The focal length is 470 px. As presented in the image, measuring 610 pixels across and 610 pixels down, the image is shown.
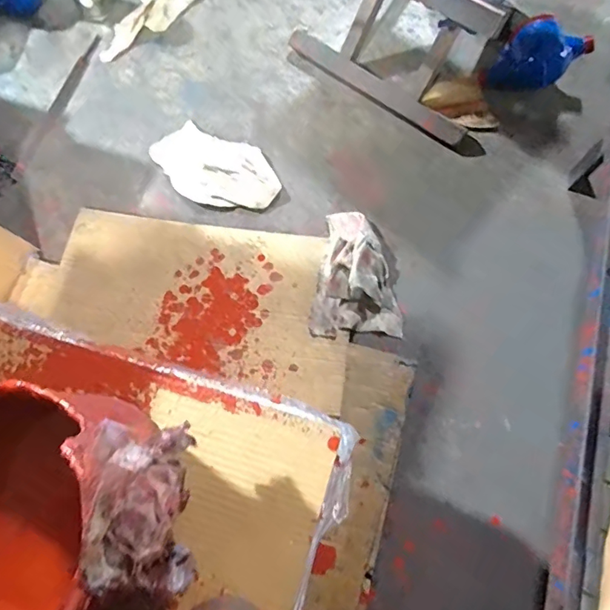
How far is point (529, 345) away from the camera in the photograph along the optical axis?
65.3 centimetres

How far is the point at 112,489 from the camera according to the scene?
0.870ft

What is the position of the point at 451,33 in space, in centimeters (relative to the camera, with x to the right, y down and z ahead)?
(21.6, -40.0, 69.0)

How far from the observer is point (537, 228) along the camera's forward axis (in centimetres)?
69.9

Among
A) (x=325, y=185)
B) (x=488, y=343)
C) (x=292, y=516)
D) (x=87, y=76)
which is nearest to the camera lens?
(x=292, y=516)

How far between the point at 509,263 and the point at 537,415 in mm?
220

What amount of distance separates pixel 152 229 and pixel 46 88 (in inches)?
13.71

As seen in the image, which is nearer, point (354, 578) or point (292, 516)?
point (292, 516)

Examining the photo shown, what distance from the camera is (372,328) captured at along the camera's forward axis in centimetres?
68.2

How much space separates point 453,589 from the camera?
0.58 metres

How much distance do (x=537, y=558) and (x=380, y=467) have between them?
0.681 feet

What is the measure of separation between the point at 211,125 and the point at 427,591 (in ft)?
2.49

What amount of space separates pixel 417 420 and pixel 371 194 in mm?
348

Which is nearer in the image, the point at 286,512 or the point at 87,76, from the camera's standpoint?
the point at 286,512

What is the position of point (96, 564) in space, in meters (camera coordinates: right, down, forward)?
(-0.117, 0.145, 0.265)

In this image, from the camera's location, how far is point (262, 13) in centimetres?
84.6

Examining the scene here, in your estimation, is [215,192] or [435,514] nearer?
[435,514]

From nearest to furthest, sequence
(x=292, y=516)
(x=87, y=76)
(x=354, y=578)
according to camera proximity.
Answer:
1. (x=292, y=516)
2. (x=354, y=578)
3. (x=87, y=76)

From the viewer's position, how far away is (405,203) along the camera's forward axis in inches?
28.92

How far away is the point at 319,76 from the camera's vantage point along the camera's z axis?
804 mm

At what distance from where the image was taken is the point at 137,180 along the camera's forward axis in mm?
771

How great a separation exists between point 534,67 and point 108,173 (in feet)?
2.31

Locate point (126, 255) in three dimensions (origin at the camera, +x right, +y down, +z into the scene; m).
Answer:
(-0.270, -0.074, 0.713)
